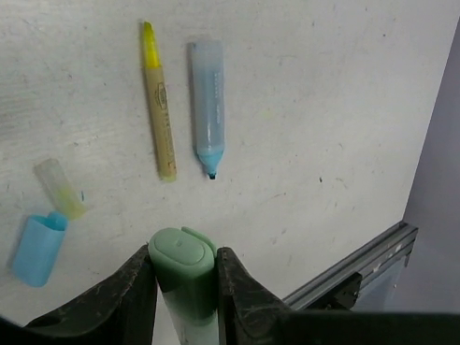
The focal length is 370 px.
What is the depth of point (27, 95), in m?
0.196
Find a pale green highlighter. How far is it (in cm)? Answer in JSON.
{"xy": [181, 253], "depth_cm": 12.8}
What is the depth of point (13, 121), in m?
0.196
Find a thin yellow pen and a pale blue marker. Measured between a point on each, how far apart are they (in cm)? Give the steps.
Thin yellow pen: at (154, 76), depth ≈ 22.9 cm
Pale blue marker: at (206, 52), depth ≈ 24.4 cm
Difference across the image ≈ 3.9 cm
Depth difference = 24.4 - 22.9 = 1.5 cm
Total distance = √(difference across the image² + depth difference²) = √(3.9² + 1.5²) = 4.2 cm
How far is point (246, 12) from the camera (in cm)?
26.5
